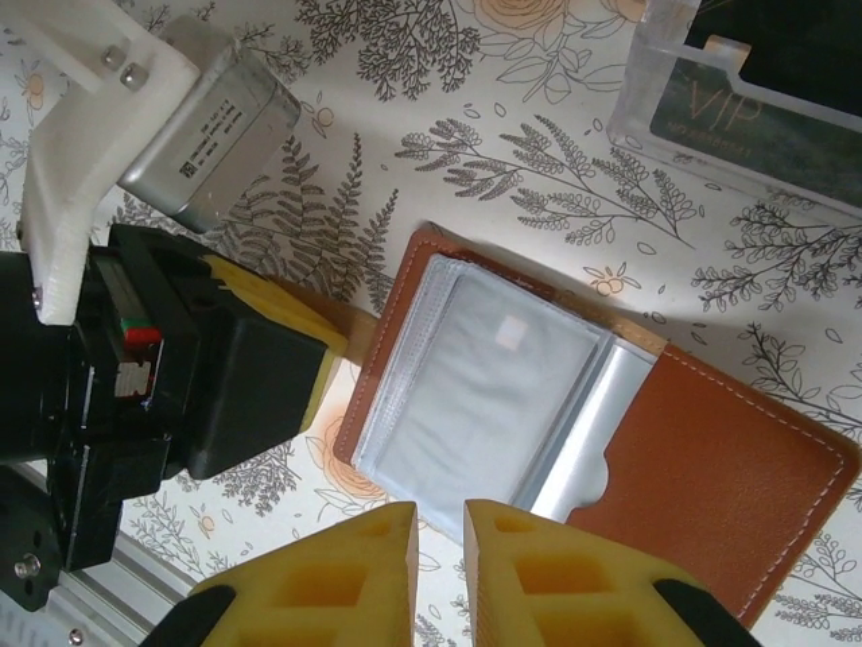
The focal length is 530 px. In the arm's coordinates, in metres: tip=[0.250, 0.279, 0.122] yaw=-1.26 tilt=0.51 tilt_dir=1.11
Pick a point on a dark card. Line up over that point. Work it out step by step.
Dark card: pixel (768, 128)
Where the gripper would land: (540, 401)
Gap right in the image ≈ 0.066 m
Gap up in the image ≈ 0.084 m
Image right, in the arm's axes = (cos(yaw), sin(yaw)) = (cos(-1.26), sin(-1.26)) = (0.306, -0.952)
Image up, in the arm's axes = (-sin(yaw), cos(yaw)) = (0.952, 0.306)
Move = gap right × image right + gap up × image up = 0.066 × (0.306, -0.952) + 0.084 × (0.952, 0.306) = (0.100, -0.037) m
Goal = tip + move = (0.250, 0.279) + (0.100, -0.037) = (0.350, 0.242) m
Length of the move = √(0.100² + (-0.037)²) = 0.107 m
Lined up before moving (within 0.02 m)? 0.107 ≥ 0.02, so no
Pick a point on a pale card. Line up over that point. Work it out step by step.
Pale card: pixel (492, 364)
Where the gripper would land: (540, 401)
Gap right in the image ≈ -0.017 m
Gap up in the image ≈ 0.012 m
Image right, in the arm's axes = (cos(yaw), sin(yaw)) = (cos(-1.26), sin(-1.26)) = (0.306, -0.952)
Image up, in the arm's axes = (-sin(yaw), cos(yaw)) = (0.952, 0.306)
Move = gap right × image right + gap up × image up = -0.017 × (0.306, -0.952) + 0.012 × (0.952, 0.306) = (0.006, 0.020) m
Goal = tip + move = (0.250, 0.279) + (0.006, 0.020) = (0.256, 0.299) m
Length of the move = √(0.006² + 0.020²) = 0.021 m
Lined up before moving (within 0.02 m)? 0.021 ≥ 0.02, so no
